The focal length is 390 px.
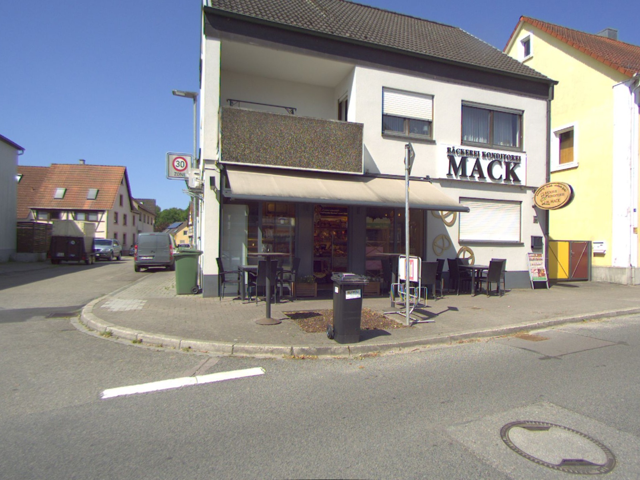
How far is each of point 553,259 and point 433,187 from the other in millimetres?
7383

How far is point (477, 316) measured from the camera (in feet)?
24.1

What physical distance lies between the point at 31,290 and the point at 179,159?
16.4ft

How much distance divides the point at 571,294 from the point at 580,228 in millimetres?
6624

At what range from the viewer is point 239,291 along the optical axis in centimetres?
854

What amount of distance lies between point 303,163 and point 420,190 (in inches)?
122

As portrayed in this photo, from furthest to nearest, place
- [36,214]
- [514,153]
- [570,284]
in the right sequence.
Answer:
[36,214], [570,284], [514,153]

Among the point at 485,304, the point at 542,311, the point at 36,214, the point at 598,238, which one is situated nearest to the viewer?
the point at 542,311

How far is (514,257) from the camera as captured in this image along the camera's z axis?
1234 cm

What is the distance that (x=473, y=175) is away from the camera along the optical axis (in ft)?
38.4

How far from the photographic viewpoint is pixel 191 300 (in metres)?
8.67

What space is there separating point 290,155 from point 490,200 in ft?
21.6

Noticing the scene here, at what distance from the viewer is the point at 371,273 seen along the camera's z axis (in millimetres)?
12951

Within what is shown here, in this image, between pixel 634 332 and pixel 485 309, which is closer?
pixel 634 332

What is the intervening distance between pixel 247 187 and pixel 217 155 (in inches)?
52.9

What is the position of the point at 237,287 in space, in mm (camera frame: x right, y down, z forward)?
(-1994, 1105, 9602)

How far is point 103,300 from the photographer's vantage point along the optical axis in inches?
334

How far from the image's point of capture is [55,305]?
26.9ft

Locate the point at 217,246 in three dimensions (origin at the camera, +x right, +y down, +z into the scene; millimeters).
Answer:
(-2446, 144, 9502)

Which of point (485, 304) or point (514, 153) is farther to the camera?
point (514, 153)

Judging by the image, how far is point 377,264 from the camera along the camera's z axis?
11093mm

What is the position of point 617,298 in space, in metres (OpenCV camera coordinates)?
(7.72, 1.46, 10.01)

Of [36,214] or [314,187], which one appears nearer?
[314,187]
